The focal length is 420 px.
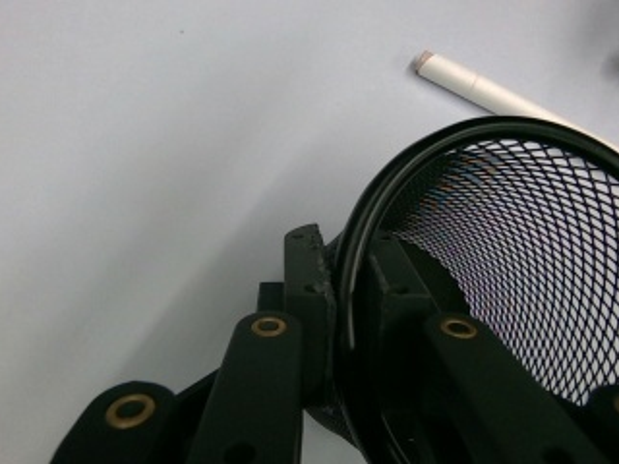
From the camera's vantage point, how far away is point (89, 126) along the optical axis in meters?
0.182

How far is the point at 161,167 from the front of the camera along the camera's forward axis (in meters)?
0.182

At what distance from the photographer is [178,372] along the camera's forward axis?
0.528 ft

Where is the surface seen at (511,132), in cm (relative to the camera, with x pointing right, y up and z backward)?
(5.0, 2.5, -10.5)

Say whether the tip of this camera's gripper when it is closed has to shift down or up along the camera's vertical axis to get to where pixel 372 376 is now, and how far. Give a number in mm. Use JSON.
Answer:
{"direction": "down", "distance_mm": 19}

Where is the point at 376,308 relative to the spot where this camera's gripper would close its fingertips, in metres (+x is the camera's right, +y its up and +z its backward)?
(0.006, -0.007, 0.032)

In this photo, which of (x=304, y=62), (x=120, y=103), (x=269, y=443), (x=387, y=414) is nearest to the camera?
(x=269, y=443)

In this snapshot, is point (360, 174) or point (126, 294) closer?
point (126, 294)

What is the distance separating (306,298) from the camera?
3.21 inches

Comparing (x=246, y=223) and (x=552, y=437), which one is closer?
(x=552, y=437)

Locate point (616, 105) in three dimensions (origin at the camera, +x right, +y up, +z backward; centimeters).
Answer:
(17.1, 7.1, -23.6)

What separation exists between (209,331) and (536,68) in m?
0.221

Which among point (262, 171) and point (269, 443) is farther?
point (262, 171)

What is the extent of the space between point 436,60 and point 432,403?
184 mm

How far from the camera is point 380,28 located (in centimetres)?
22.1

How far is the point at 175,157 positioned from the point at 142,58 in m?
0.053

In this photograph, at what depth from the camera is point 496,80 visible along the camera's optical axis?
0.741ft

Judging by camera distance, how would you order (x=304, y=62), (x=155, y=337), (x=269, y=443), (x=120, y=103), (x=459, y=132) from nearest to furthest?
(x=269, y=443) < (x=459, y=132) < (x=155, y=337) < (x=120, y=103) < (x=304, y=62)

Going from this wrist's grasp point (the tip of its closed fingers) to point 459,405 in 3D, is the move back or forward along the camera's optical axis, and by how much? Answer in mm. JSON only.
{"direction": "back", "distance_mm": 56}

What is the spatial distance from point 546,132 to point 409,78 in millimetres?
124

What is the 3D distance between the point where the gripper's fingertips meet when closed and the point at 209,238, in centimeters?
8.0

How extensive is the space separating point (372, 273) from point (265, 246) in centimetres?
9.7

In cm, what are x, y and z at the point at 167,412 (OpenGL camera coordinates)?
(-1.9, -2.4, -5.6)

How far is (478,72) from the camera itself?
22.5cm

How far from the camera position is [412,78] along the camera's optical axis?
216 millimetres

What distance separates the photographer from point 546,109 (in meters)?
0.227

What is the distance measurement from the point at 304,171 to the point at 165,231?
6.7 centimetres
